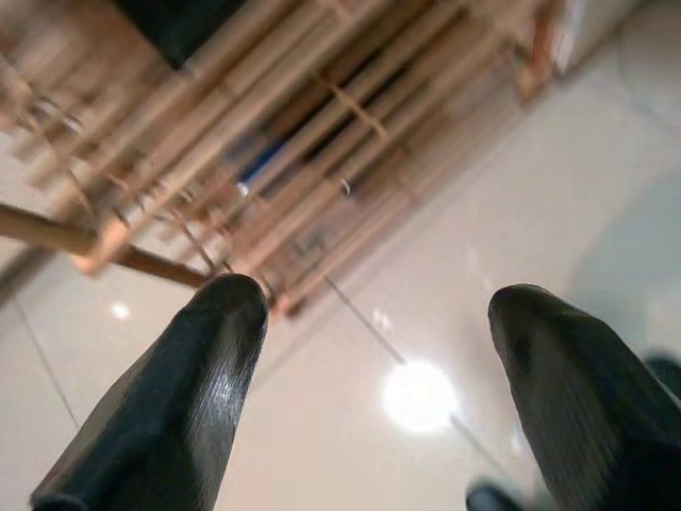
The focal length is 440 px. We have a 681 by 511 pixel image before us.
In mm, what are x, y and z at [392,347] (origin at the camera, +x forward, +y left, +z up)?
(707, -80, -152)

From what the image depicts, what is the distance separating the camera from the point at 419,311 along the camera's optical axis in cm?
70.7

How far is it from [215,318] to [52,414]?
1003 millimetres

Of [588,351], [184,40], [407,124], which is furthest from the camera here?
[407,124]

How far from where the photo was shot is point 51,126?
0.40 metres

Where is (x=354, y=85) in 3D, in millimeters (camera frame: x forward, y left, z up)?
(490, -13, 192)

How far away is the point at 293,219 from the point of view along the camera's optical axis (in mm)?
542

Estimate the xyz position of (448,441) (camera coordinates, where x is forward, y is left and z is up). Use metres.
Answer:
(0.648, -0.159, -0.281)

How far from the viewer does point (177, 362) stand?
0.07 metres

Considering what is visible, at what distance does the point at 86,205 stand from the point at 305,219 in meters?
0.27

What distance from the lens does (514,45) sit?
66.3 centimetres

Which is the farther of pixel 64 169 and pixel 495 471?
pixel 495 471

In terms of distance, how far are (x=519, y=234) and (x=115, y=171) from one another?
57.9cm

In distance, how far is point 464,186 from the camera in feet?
2.41

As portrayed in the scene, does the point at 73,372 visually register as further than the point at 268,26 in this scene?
Yes

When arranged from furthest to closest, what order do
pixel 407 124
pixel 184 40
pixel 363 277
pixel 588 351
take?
pixel 363 277, pixel 407 124, pixel 184 40, pixel 588 351

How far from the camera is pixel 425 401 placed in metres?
0.67

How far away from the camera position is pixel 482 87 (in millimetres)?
744

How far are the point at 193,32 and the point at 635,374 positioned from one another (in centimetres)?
37.1

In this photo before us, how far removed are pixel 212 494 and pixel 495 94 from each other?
0.79 meters

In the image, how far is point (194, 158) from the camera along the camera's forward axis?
34.7 centimetres

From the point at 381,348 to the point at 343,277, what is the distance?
5.49 inches

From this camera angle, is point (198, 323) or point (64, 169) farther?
point (64, 169)
